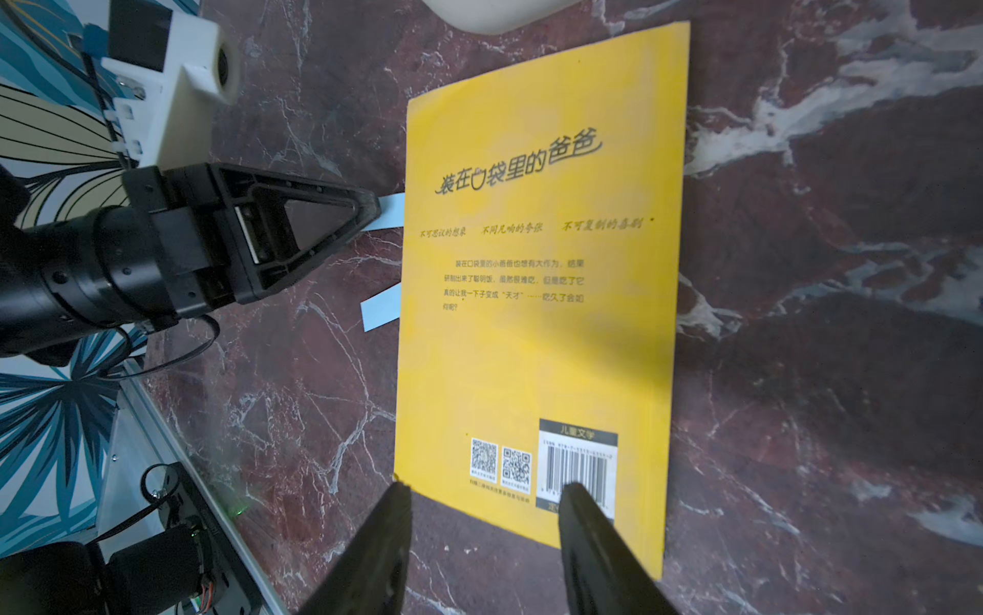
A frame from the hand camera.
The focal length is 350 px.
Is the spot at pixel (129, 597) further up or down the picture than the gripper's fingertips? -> The spot at pixel (129, 597) is further down in the picture.
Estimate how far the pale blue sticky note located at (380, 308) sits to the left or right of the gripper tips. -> Maybe 7.3 centimetres to the left.
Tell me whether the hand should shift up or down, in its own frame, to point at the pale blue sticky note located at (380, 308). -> For pointing at the pale blue sticky note located at (380, 308), the required vertical shift in gripper coordinates is down.
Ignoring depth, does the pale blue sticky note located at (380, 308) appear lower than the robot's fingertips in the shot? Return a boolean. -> False.
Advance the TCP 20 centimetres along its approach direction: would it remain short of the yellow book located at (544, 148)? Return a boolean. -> False
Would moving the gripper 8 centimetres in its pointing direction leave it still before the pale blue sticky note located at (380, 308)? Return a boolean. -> True
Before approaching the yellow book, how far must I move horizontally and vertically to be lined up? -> Shift it 2.7 centimetres to the right and 7.6 centimetres up.
